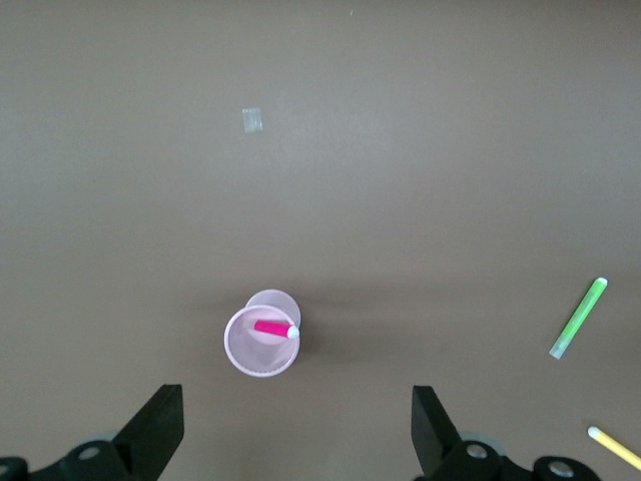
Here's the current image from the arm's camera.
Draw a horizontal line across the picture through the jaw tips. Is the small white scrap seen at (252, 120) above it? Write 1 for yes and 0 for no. 1
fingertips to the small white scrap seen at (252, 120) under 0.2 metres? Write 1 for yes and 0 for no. 0
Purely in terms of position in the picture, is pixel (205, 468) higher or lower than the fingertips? lower
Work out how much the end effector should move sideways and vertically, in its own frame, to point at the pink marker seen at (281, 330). 0.039 metres left; 0.062 metres down
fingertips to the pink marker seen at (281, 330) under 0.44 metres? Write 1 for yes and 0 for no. 1
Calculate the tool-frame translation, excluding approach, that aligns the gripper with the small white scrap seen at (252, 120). 0.086 metres left; 0.198 metres up
